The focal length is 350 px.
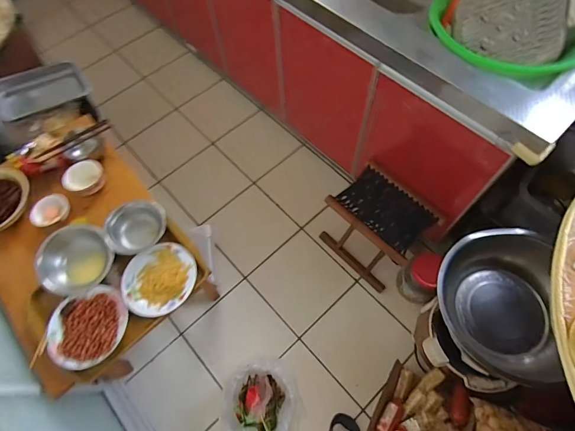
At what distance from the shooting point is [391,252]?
1.06 meters

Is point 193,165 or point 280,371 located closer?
point 280,371

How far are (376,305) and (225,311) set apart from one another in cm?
57.7

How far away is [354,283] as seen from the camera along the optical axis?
1344 millimetres

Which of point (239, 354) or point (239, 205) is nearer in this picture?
point (239, 354)

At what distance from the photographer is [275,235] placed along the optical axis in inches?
57.65

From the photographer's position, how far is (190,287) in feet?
3.08

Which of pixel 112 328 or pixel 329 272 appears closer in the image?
pixel 112 328

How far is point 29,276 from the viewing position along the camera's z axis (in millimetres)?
1024

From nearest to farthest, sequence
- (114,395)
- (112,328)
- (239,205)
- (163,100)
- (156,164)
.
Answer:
1. (112,328)
2. (114,395)
3. (239,205)
4. (156,164)
5. (163,100)

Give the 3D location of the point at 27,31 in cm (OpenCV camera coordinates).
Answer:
(-154.4, -109.1, 205.2)

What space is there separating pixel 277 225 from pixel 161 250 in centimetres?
58.6

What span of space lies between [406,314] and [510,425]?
0.44 metres

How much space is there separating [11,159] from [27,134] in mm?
236

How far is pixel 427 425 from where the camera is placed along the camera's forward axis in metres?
0.98

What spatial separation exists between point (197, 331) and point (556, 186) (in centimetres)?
131.6

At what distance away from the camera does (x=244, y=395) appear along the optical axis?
1099 mm

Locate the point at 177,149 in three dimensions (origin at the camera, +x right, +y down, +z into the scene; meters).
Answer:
(-0.541, -0.325, 1.705)

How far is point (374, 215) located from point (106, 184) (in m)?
0.88

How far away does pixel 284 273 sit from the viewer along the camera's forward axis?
4.575 feet

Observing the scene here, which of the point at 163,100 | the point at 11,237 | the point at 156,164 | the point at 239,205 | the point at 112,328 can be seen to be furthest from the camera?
the point at 163,100

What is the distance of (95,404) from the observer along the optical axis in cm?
102.9

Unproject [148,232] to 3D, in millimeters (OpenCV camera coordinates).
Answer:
(-423, 51, 1054)
